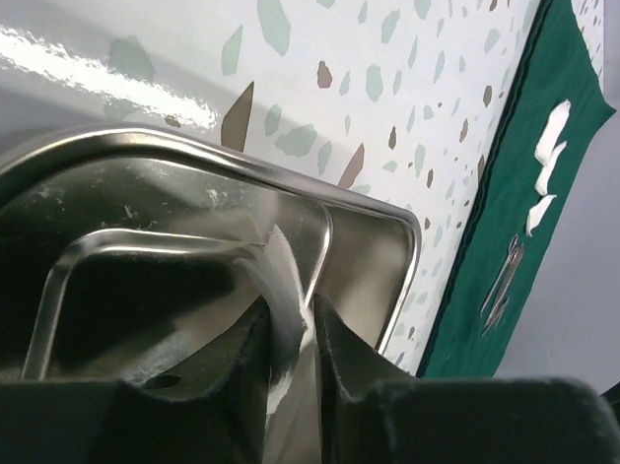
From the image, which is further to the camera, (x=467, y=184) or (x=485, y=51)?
(x=467, y=184)

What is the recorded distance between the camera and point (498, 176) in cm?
35.3

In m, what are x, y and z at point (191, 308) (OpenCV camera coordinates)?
(-0.043, 0.028, 0.139)

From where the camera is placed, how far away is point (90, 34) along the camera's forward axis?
0.092 metres

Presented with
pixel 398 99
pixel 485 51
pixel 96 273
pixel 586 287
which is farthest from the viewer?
pixel 586 287

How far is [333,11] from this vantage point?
0.146 m

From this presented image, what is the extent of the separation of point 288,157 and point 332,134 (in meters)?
0.027

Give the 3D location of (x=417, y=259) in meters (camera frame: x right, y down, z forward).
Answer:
(0.047, 0.012, 0.166)

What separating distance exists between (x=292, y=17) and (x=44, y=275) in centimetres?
11.2

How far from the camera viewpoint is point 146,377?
134 millimetres

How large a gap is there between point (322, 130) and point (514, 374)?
3.070 ft

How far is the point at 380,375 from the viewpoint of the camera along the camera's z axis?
0.246 ft

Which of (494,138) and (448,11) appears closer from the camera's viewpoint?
(448,11)

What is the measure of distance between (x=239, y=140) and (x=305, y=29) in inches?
1.88

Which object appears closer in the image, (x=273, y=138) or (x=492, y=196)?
(x=273, y=138)

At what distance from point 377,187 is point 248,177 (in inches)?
5.41

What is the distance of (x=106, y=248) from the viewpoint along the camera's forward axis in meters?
0.110

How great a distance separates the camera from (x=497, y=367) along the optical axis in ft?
2.824

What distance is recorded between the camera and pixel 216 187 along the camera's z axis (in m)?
0.131

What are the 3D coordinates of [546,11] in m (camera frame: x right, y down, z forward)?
(0.190, -0.177, 0.304)

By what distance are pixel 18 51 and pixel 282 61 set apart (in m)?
0.078

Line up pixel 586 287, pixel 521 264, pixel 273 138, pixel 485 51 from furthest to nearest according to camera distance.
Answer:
pixel 586 287
pixel 521 264
pixel 485 51
pixel 273 138

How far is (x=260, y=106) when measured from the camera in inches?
5.35
